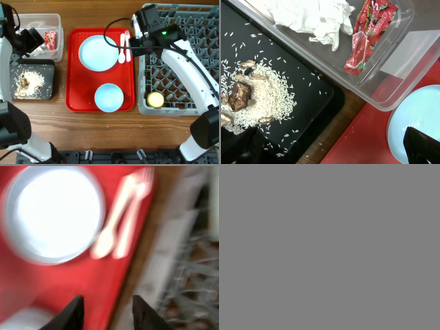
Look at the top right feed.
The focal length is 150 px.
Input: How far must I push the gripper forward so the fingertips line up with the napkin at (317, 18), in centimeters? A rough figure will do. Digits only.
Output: 15
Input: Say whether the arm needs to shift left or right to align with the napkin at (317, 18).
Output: left
